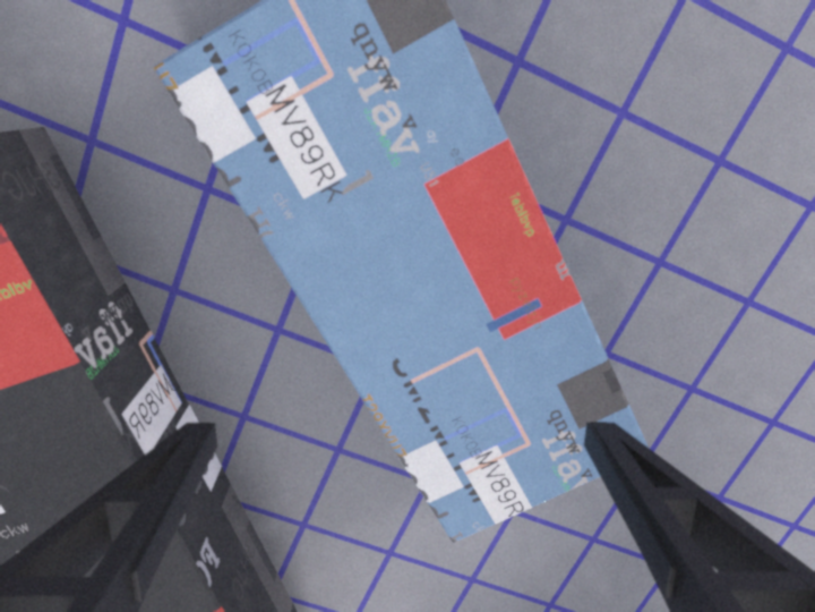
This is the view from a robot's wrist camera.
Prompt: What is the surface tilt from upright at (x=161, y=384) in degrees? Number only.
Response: 0

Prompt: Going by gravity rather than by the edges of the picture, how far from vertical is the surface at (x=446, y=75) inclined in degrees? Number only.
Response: 90

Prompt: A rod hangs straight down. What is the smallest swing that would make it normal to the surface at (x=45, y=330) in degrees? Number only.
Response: 0

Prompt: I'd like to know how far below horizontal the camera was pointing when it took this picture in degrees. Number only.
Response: 70

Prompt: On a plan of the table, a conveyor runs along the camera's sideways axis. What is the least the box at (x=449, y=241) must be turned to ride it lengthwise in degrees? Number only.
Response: 62

